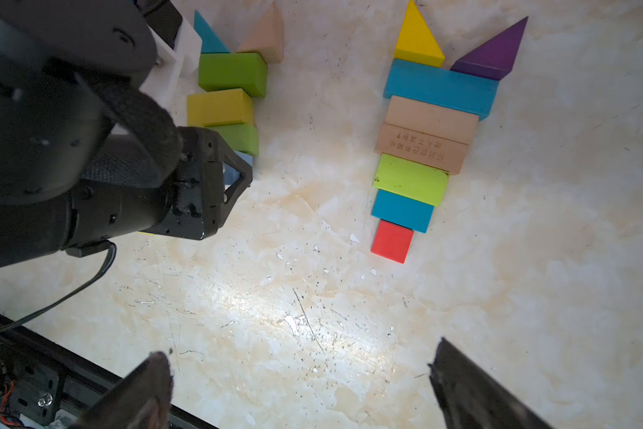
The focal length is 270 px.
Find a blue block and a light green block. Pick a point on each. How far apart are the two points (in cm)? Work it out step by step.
Blue block: at (447, 89), depth ≈ 23.7 cm
Light green block: at (413, 180), depth ≈ 24.4 cm
Difference across the image ≈ 7.8 cm
Depth difference = 24.4 - 23.7 = 0.7 cm
Straight-line distance = √(difference across the image² + depth difference²) = √(7.8² + 0.7²) = 7.8 cm
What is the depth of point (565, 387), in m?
0.24
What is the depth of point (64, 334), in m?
0.34
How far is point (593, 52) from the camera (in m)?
0.23
